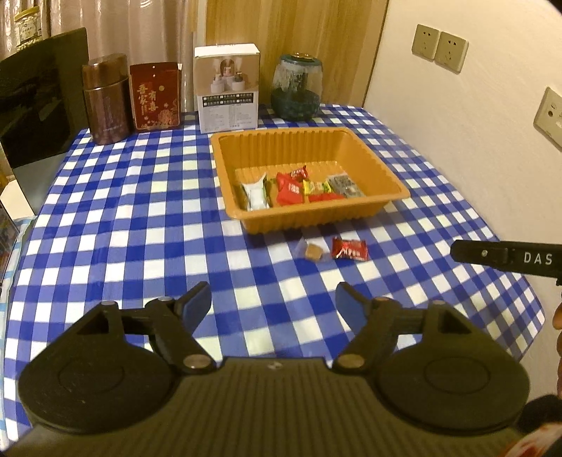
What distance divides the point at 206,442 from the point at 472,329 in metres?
0.085

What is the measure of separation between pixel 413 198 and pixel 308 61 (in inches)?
15.21

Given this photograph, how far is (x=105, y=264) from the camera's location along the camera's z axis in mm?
291

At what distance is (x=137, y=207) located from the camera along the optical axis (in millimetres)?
371

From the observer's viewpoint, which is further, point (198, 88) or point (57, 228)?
point (198, 88)

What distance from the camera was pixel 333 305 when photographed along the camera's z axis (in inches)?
11.55

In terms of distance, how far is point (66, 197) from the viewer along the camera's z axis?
361 mm

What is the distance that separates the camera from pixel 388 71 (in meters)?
0.627

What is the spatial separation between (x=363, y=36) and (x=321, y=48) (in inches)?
5.67

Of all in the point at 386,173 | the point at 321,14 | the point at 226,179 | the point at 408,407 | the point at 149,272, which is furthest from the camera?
the point at 321,14

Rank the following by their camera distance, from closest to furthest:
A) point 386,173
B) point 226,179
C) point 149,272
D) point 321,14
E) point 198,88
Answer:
point 149,272 → point 226,179 → point 386,173 → point 198,88 → point 321,14

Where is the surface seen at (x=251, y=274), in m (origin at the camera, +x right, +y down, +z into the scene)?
(-0.028, 0.064, 0.318)

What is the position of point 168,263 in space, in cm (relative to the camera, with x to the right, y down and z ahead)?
(-13.4, 5.2, 31.2)

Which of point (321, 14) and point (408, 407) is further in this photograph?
point (321, 14)

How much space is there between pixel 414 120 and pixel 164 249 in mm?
660

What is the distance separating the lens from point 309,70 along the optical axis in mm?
527

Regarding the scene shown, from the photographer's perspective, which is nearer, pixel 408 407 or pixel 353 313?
pixel 408 407

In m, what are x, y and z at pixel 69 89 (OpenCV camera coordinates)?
(-0.594, -0.386, 0.510)

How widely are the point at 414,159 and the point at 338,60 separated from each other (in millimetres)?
357

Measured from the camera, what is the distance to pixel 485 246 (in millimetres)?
150

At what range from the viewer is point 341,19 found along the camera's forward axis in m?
0.540

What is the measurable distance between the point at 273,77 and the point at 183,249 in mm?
476

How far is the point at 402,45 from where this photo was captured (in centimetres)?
54.0
